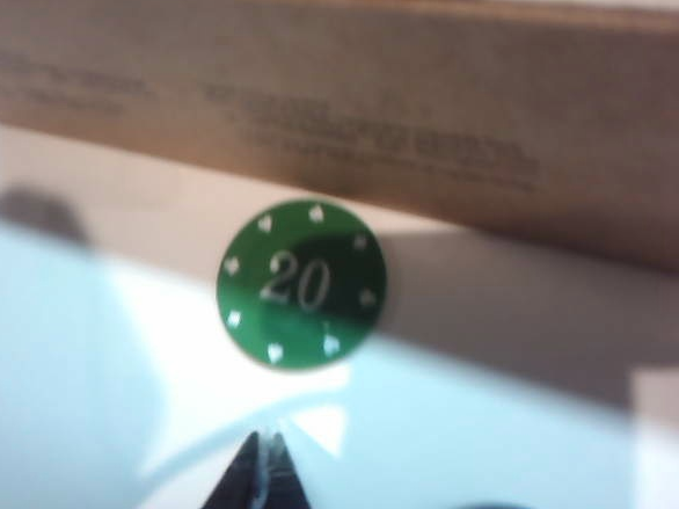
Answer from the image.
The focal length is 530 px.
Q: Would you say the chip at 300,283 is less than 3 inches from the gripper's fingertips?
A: yes
